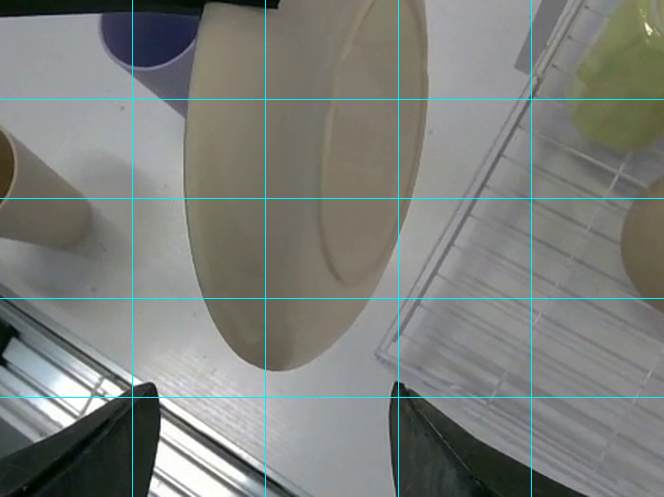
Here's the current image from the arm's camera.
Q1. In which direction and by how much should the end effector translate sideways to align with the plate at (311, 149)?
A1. It's 0.9 cm right.

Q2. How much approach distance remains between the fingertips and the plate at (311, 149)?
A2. Still 3.4 cm.

